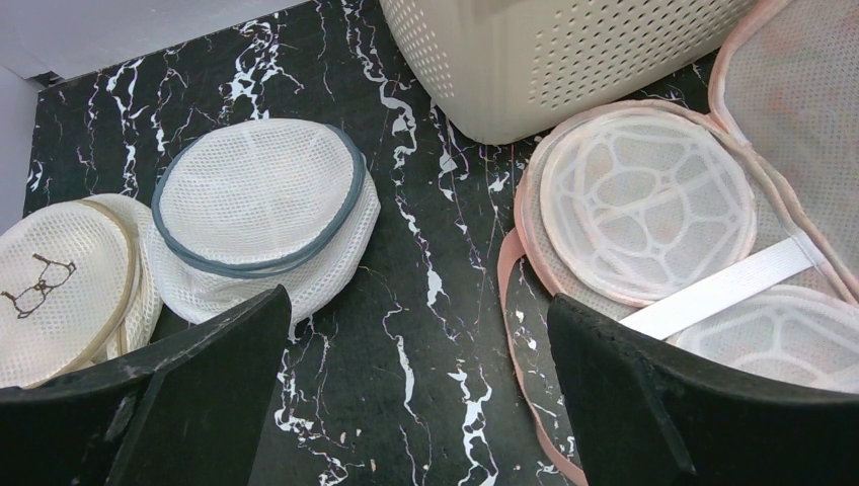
Where is the laundry bag at <266, 199> left-right relative to the gripper fingers, and how far?
(1) 12.5 centimetres to the right
(2) 12.5 centimetres to the left

2

How far in front of the tool tip does the laundry bag at <266, 199> sit along the approach axis, ignoring sideways offset?
(1) 26.5 centimetres
(2) 7.5 centimetres
(3) 11.4 centimetres
(4) 17.4 centimetres

4

